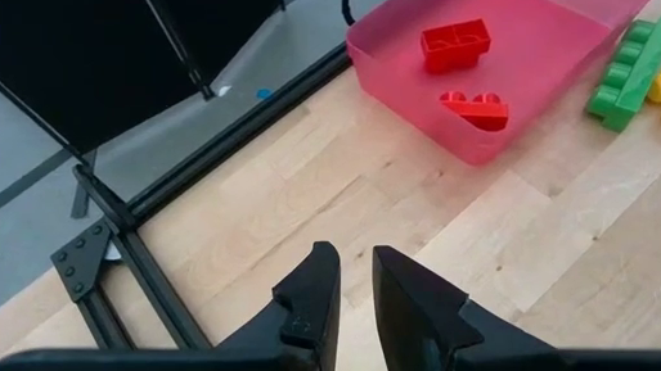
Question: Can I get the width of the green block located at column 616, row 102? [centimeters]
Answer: Approximately 4.2 cm

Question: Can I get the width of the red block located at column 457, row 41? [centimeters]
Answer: Approximately 4.6 cm

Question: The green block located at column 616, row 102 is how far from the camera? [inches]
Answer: Approximately 14.6 in

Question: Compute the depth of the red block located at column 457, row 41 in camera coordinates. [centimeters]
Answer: Approximately 43.3 cm

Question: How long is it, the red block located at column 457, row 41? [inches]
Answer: Approximately 2.7 in

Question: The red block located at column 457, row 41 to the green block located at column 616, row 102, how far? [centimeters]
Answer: Approximately 15.8 cm

